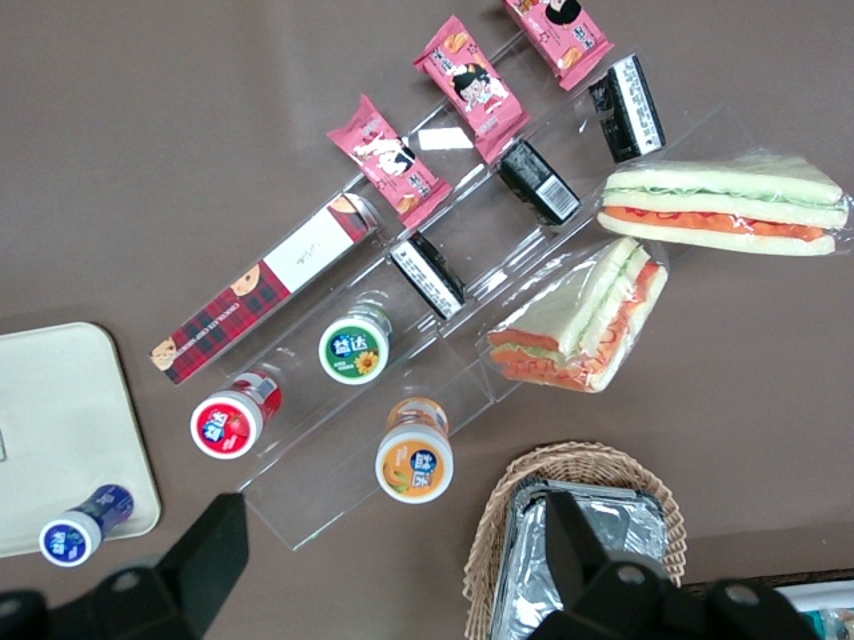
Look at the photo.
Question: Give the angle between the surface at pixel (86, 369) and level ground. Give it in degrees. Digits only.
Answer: 1

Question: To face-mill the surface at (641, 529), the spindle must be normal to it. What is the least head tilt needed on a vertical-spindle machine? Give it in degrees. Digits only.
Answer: 30

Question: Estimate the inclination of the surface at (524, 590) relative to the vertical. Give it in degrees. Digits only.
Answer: 57

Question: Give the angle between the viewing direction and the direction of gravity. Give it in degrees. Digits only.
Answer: 10

